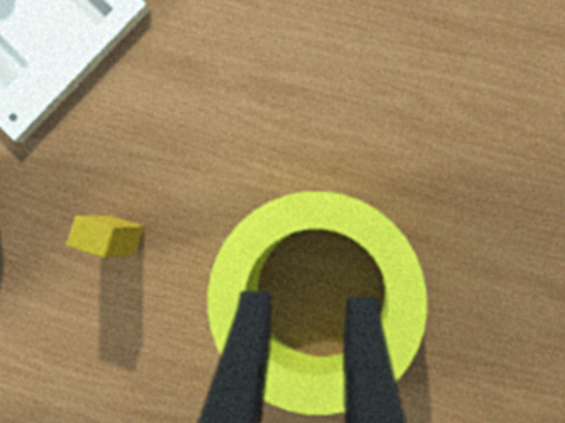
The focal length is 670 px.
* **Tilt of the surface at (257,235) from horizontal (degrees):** 0°
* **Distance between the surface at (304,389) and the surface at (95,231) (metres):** 0.138 meters
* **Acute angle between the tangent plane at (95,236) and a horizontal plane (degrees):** 0°
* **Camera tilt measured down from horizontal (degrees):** 84°
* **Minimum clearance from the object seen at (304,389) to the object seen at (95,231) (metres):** 0.057 meters
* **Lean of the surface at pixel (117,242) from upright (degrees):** 1°
